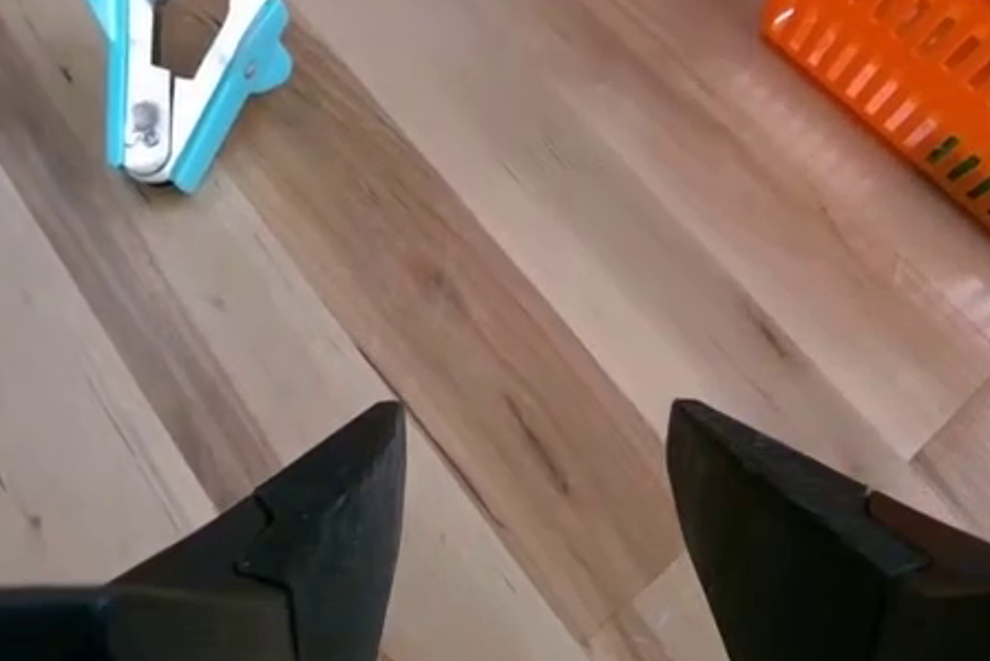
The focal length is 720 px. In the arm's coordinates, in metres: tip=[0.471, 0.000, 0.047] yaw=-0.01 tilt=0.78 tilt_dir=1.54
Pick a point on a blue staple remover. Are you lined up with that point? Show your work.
Blue staple remover: at (146, 109)
Spot straight below the gripper: (522, 488)
Offset right in the picture: about -0.091 m
Offset up in the picture: about 0.084 m
Picture right, in the arm's axes = (cos(yaw), sin(yaw)) = (cos(-0.01), sin(-0.01)) = (1.000, -0.010)
Picture up, in the arm's axes = (-sin(yaw), cos(yaw)) = (0.010, 1.000)
Move = offset right * picture right + offset up * picture up = -0.091 * (1.000, -0.010) + 0.084 * (0.010, 1.000) = (-0.090, 0.085) m
Target = tip + move = (0.471, 0.000) + (-0.090, 0.085) = (0.381, 0.085) m
Distance to move = sqrt((-0.090)^2 + 0.085^2) = 0.124 m
Lined up (within 0.02 m)? 0.124 >= 0.02, so no
